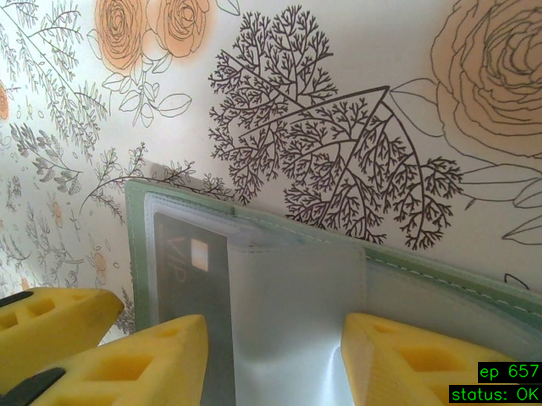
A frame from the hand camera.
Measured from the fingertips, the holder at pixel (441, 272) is two inches away.
